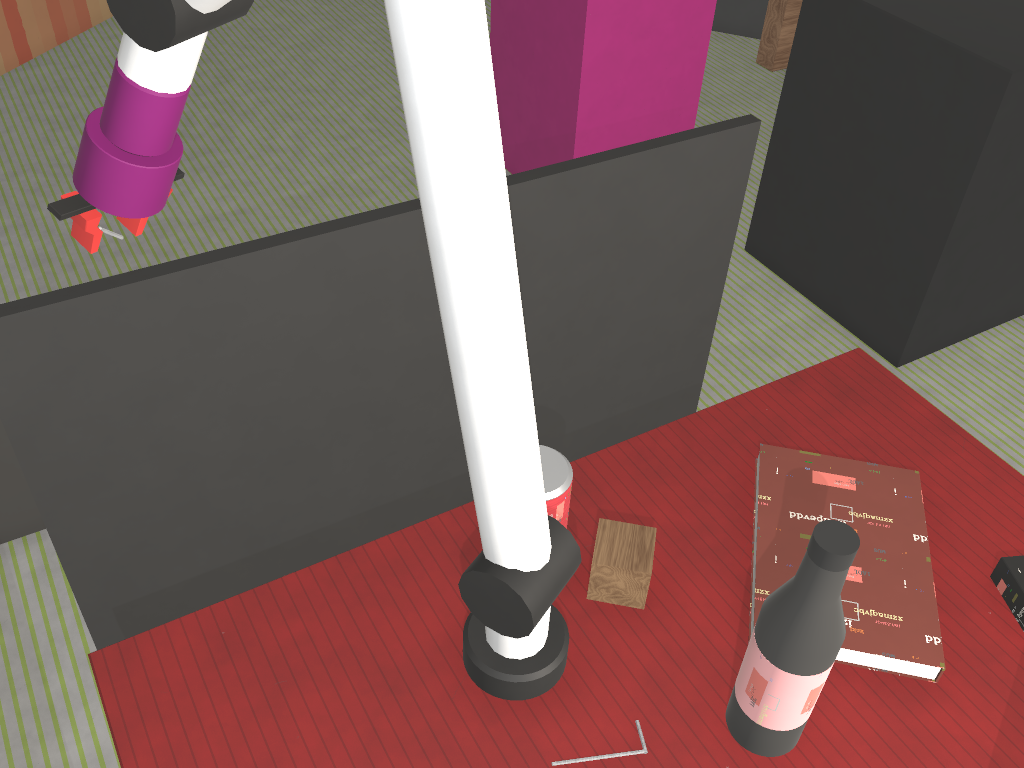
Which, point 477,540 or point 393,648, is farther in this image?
point 477,540

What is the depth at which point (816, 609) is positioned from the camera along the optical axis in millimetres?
669

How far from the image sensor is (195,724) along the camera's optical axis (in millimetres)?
775

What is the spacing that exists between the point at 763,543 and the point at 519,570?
0.964 feet

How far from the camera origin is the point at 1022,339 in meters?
2.53

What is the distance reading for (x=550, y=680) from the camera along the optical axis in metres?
0.80

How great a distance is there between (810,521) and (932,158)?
149.6cm

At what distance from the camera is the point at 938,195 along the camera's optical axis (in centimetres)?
215.3

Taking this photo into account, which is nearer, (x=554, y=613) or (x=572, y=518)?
(x=554, y=613)

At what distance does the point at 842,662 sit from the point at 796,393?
0.35 metres

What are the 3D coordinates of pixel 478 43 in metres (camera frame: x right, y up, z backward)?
(-0.017, 0.175, -0.507)

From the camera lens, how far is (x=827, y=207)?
96.54 inches

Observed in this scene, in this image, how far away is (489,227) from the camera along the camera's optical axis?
561 millimetres

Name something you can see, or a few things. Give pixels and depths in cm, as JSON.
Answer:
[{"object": "bottle", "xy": [793, 646], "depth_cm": 68.3}, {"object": "hex key", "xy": [609, 755], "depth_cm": 76.7}]

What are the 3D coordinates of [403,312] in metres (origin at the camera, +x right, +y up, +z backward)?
(-0.121, 0.080, -1.102)

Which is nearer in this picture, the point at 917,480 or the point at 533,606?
the point at 533,606

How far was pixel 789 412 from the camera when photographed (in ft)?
3.53

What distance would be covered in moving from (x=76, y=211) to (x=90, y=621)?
23.37 inches
